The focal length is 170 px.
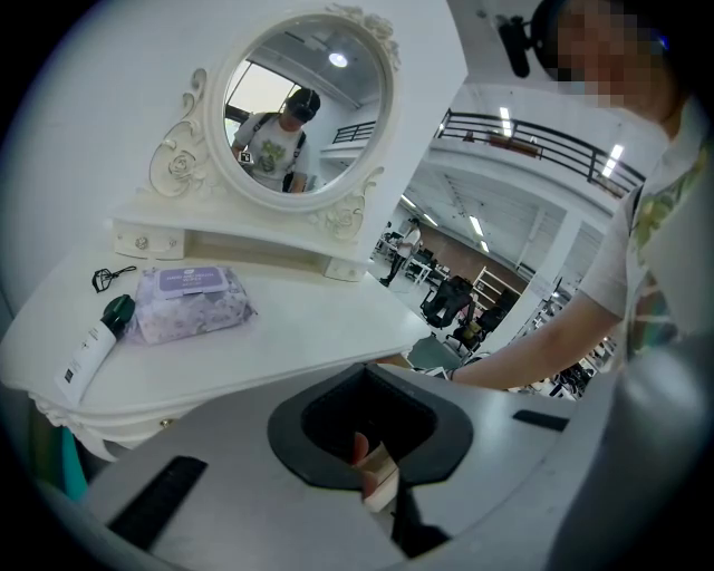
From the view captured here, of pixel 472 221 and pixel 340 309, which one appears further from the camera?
pixel 472 221

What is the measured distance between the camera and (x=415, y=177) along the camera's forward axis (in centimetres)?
370.3

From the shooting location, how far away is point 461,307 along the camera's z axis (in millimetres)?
2315

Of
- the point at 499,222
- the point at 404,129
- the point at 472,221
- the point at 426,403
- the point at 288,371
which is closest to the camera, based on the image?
the point at 426,403

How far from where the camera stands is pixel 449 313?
236.3 cm

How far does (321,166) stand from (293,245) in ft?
18.203

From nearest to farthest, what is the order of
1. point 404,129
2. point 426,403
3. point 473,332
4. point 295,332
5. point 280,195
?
1. point 426,403
2. point 295,332
3. point 280,195
4. point 404,129
5. point 473,332

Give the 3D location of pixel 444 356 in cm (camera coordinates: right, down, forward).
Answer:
(130.4, 112.9, 231.0)

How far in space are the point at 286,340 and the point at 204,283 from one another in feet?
0.491

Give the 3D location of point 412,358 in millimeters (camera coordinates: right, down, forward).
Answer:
(654, 944, 1946)

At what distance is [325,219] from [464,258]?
4729mm

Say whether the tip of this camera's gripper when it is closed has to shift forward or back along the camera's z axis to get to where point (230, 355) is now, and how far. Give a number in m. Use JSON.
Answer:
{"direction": "forward", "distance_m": 0.074}

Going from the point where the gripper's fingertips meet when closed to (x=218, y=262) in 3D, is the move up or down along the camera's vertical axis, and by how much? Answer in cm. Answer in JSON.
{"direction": "up", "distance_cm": 10.2}

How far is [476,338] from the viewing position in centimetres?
228.3

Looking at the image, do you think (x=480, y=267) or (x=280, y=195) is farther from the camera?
(x=480, y=267)

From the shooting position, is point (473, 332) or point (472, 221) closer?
point (473, 332)

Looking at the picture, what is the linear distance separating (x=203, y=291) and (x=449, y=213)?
5026 mm

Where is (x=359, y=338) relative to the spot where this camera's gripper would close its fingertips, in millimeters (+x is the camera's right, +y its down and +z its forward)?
(-8, 67, 246)

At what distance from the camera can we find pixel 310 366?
9.44 inches

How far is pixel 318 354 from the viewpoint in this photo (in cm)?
26.7

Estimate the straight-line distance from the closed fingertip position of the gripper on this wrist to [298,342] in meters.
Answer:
0.198

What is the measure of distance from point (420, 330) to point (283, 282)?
43.1 centimetres

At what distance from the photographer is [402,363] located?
42.8 centimetres

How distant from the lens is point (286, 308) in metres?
0.324

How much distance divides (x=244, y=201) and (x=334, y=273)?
0.329m

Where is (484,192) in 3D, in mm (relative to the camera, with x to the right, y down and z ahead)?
(2412, -1759, 2574)

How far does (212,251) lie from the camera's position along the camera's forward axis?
34.4 centimetres
